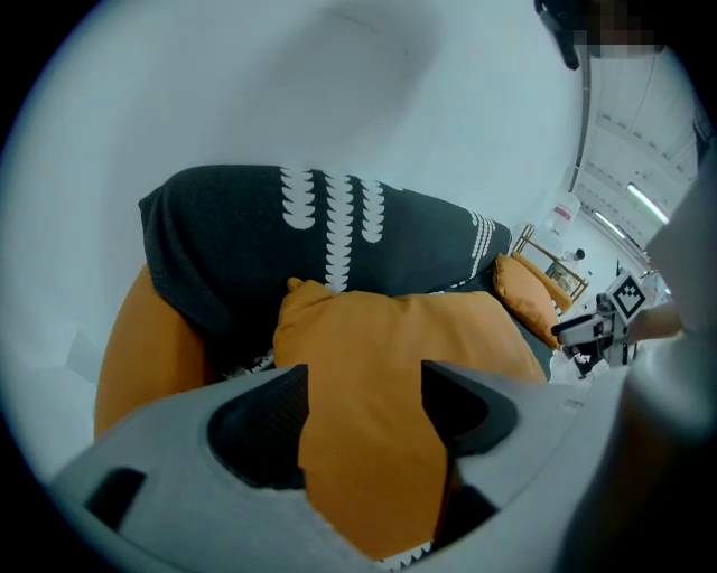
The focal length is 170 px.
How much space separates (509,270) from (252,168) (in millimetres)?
974

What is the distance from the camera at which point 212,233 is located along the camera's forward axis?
164mm

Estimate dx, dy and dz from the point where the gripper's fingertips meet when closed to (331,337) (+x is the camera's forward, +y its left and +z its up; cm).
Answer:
(7.6, 4.2, -1.0)

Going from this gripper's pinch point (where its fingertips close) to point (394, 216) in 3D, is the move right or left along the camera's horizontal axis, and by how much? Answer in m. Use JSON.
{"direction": "right", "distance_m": 0.059}

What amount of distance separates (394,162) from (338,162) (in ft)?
0.41

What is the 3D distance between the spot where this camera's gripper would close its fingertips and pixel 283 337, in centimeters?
13.0

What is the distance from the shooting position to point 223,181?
0.16 meters

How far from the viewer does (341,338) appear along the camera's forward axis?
0.19 metres

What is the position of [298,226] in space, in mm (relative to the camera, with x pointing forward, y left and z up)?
(226, 89, 80)

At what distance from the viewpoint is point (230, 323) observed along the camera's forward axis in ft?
0.66

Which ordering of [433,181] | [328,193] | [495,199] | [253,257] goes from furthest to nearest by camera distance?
1. [495,199]
2. [433,181]
3. [328,193]
4. [253,257]

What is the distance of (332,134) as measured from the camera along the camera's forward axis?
0.22 meters

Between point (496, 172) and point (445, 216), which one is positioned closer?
point (445, 216)

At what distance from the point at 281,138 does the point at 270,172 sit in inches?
2.65

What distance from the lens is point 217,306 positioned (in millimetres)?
183

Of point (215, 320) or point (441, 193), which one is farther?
point (441, 193)

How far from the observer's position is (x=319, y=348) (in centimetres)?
17.6

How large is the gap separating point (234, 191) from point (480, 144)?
0.64 m

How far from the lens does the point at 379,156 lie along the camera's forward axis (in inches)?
11.12

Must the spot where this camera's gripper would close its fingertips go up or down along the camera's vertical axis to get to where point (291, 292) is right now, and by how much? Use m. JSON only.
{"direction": "up", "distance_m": 0.038}

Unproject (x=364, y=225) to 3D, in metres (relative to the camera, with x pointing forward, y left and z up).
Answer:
(0.287, -0.006, 0.100)

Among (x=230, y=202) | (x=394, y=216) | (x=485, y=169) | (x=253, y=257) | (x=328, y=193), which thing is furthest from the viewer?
(x=485, y=169)

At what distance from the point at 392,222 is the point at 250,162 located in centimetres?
26.5

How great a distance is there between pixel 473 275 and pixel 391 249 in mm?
566

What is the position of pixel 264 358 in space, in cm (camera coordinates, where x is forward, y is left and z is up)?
(24.7, 16.2, -12.9)

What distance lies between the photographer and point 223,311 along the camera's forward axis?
190mm
